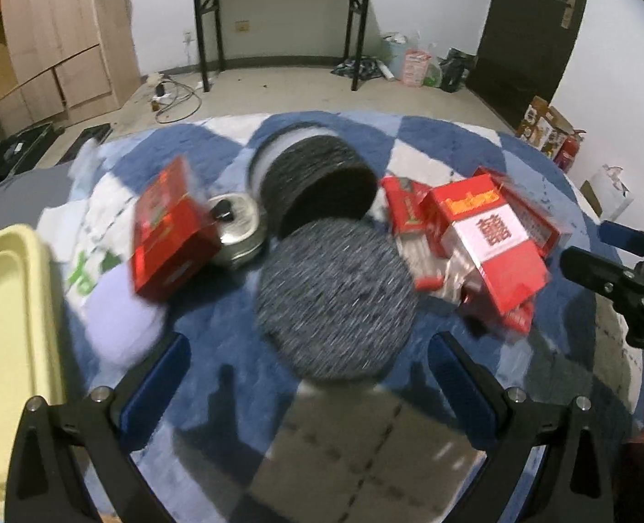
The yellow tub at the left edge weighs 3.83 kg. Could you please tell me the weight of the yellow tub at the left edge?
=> The yellow tub weighs 3.83 kg.
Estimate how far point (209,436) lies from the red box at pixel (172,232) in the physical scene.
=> The distance is about 11.6 cm.
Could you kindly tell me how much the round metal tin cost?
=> Sorry, the photo can't tell me that.
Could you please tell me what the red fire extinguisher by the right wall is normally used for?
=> Putting out fires.
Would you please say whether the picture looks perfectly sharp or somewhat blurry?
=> Somewhat blurry.
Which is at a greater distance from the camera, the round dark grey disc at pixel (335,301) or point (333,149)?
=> point (333,149)
